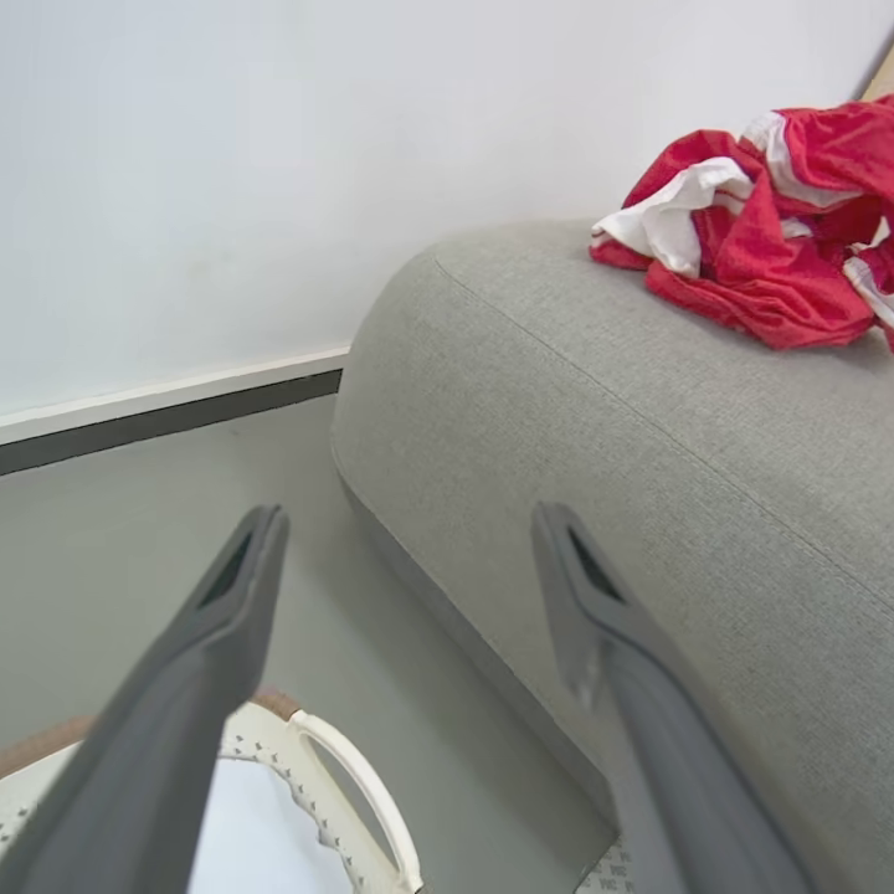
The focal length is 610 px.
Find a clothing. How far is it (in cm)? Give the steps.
Pixel: (811, 227)
Opposite edges: (791, 346), (803, 109)
Apparent size = √((803 − 791)² + (346 − 109)²) = 237 px
Real size ≈ 14.8 cm
Distance = focal length × real size / apparent size = 610 × 14.8 / 237 = 38.1 cm
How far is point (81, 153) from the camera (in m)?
0.483
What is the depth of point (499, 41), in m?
0.658
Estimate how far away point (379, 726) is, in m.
0.523
